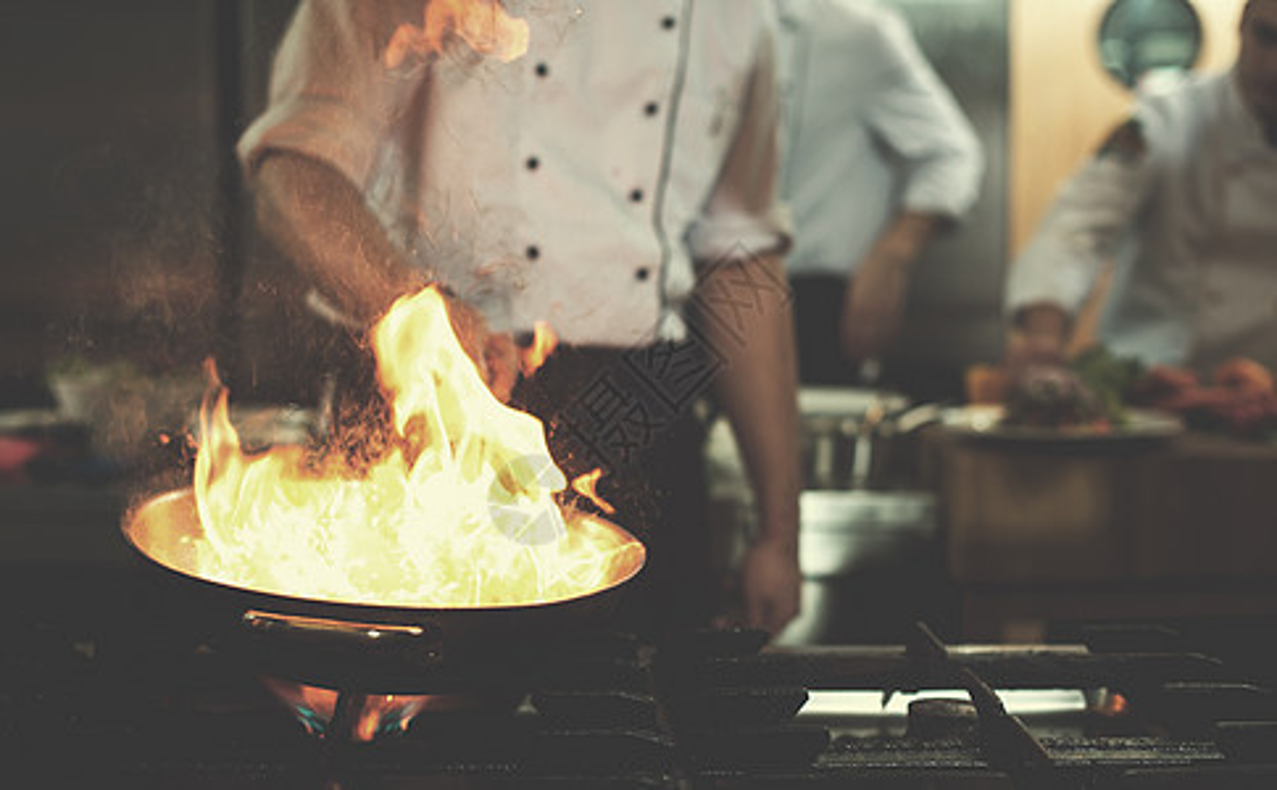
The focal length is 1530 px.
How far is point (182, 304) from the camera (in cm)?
123.7
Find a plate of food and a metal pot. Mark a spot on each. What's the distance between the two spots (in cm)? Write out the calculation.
Plate of food: pixel (1067, 406), depth ~ 181.0 cm
Metal pot: pixel (340, 628), depth ~ 94.8 cm
Difference in the image plane ~ 70.5 cm
Depth difference = 181.0 - 94.8 = 86.2 cm
Distance = sqrt(difference in the image plane**2 + depth difference**2) = sqrt(70.5**2 + 86.2**2) = 111.4 cm
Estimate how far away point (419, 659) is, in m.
0.949
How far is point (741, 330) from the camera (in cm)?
141.1
